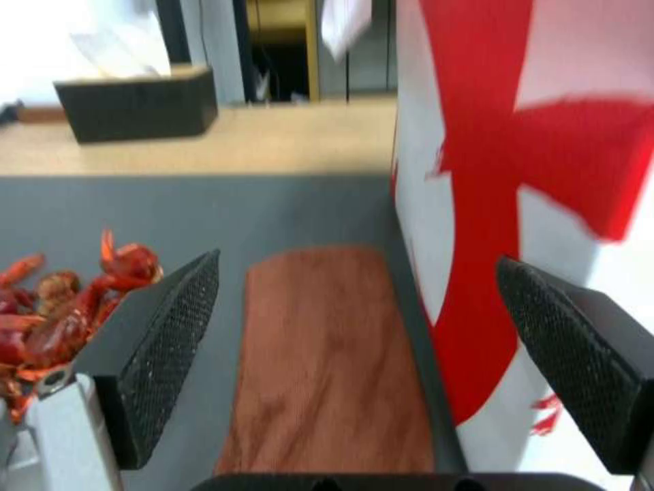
real distance the towel at pixel [327, 354] to the point at [62, 129] (inches): 27.4
d(the point at [494, 219], the point at [635, 191]) (inches): 2.2
depth to the point at [283, 385] (inches): 7.8
the point at [132, 100] behind the towel at pixel [327, 354] (depth) (inches): 12.7
the point at [494, 219] depth (from camera) (inches): 5.6
the point at [62, 129] distance from viewpoint (inches): 24.8
camera range to the point at [229, 306] (inches): 11.1
